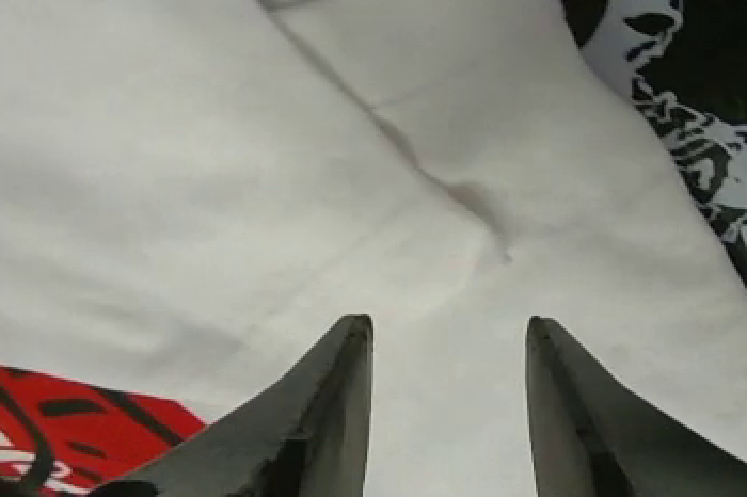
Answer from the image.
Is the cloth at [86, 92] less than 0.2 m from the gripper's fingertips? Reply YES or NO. YES
